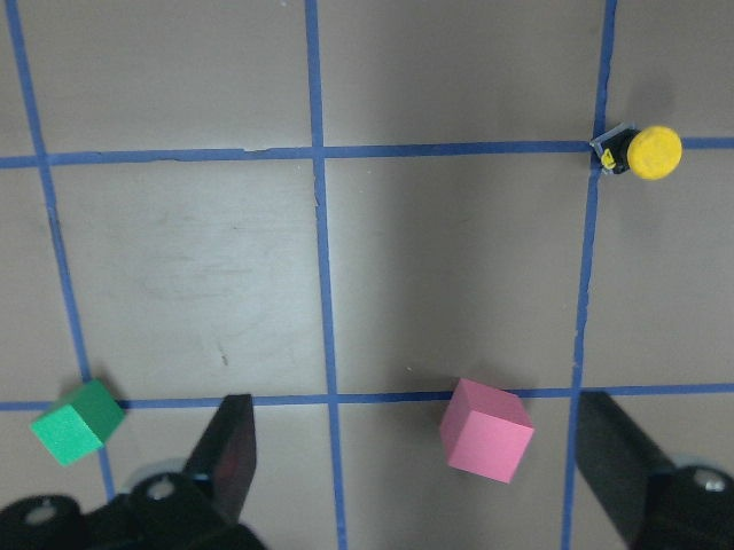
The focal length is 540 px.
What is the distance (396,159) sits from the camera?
1.505 ft

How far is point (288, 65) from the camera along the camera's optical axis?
436mm

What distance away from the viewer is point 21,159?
1.503ft

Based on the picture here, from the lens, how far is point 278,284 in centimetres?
49.1

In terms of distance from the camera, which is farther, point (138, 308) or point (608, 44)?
point (138, 308)

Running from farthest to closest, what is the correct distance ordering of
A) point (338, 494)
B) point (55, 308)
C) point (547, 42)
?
point (338, 494), point (55, 308), point (547, 42)

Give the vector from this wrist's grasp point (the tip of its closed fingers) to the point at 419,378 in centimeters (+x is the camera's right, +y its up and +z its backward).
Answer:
(3.0, -6.3, -35.9)

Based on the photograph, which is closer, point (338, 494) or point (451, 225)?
point (451, 225)

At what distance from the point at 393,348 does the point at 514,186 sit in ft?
0.608

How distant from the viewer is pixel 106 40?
0.430m

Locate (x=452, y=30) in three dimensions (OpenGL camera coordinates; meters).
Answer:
(0.061, 0.195, -0.429)

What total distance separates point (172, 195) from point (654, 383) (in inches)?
19.03

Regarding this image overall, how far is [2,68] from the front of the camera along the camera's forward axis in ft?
1.429

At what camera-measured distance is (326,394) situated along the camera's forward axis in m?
0.523

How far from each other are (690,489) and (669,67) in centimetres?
44.0

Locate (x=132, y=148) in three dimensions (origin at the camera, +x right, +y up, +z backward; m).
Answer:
(-0.207, 0.106, -0.456)

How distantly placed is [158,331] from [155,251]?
7.8 cm

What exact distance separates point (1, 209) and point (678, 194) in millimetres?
595

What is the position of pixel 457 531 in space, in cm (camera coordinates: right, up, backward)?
(8.5, -27.3, -56.7)

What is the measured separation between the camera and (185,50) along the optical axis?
433 millimetres

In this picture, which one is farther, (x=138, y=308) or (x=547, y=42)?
(x=138, y=308)

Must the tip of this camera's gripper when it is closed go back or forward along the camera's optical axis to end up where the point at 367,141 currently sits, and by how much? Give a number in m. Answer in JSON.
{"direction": "forward", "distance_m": 0.295}

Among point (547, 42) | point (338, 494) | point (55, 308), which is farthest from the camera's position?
point (338, 494)

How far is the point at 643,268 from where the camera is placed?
0.487 metres

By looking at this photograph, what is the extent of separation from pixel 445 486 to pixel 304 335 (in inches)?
8.58

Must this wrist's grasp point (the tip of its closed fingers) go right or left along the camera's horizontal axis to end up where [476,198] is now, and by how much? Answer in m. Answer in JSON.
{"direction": "right", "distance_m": 0.076}

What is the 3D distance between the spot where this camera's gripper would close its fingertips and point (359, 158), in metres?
0.330
